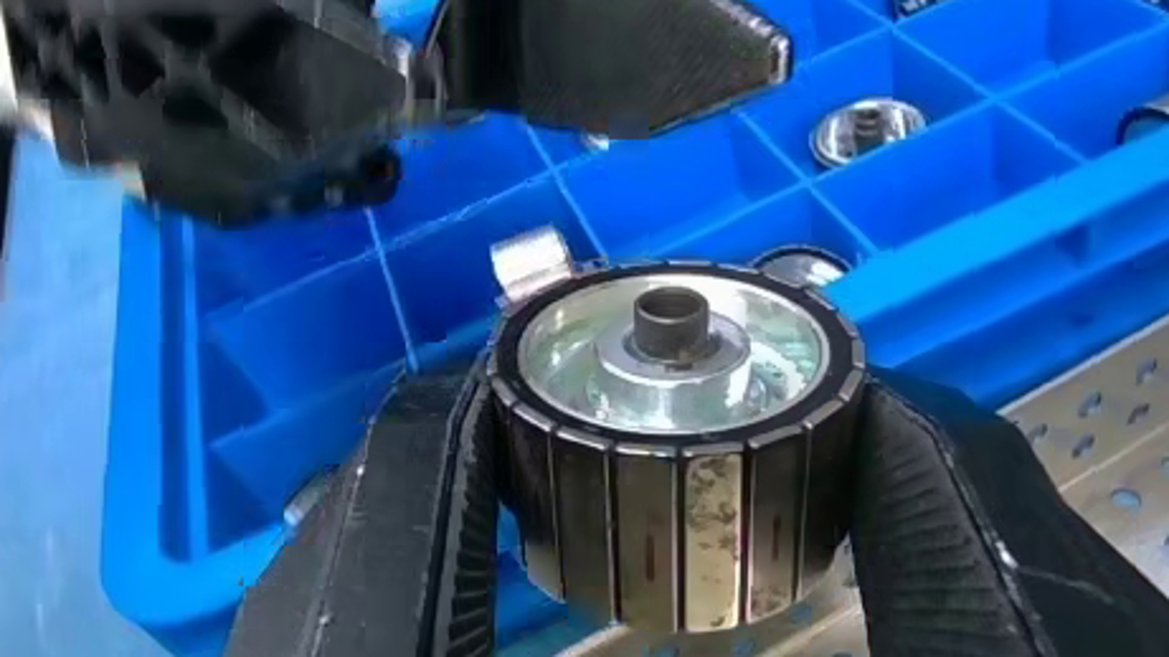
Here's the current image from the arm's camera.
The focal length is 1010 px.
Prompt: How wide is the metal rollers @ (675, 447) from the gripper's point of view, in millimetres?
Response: 30 mm.

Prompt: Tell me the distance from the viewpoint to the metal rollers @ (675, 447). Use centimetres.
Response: 8 cm.

